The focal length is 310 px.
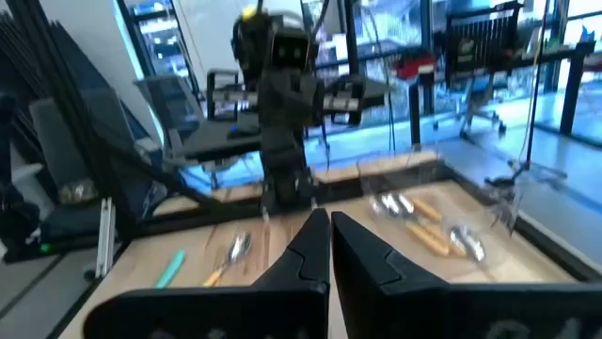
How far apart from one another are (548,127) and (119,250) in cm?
367.4

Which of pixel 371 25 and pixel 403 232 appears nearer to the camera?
pixel 403 232

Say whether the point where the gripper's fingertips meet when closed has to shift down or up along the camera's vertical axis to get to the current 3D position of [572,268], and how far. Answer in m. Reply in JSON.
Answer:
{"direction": "down", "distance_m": 0.111}

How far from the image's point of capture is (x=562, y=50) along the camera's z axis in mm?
2183

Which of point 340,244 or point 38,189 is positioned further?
point 38,189

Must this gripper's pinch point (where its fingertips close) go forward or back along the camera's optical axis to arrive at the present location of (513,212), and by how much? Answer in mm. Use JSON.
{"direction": "forward", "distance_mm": 296}

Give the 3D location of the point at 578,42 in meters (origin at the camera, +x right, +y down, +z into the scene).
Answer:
(1.989, -0.924, 2.217)

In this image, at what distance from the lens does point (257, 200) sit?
2.378 ft

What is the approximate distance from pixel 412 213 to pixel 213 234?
40.6cm

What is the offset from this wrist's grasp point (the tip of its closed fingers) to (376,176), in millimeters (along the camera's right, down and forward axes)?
(149, -1, 593)

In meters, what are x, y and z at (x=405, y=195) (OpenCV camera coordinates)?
(0.210, 0.056, 0.649)

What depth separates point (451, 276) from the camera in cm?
42.9

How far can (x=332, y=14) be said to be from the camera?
1.041 meters

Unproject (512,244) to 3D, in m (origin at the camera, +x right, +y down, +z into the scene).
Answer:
(0.316, 0.116, 0.466)

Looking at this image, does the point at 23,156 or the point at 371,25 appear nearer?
the point at 23,156

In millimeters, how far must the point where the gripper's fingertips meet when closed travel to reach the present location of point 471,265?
421

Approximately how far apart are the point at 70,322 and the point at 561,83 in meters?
4.686

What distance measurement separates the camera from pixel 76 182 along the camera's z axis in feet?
5.763

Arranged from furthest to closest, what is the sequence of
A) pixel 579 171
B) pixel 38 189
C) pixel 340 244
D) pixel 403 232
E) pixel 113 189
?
pixel 579 171 → pixel 38 189 → pixel 113 189 → pixel 403 232 → pixel 340 244

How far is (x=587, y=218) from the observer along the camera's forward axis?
174.0 cm

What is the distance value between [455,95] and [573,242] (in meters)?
2.184

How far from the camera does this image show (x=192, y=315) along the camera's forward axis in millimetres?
34

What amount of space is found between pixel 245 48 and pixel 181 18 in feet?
10.048

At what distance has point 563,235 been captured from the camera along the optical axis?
165.1 centimetres

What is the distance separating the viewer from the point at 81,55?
9.193 ft

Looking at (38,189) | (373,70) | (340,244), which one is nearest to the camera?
(340,244)

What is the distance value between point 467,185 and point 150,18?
360.0 centimetres
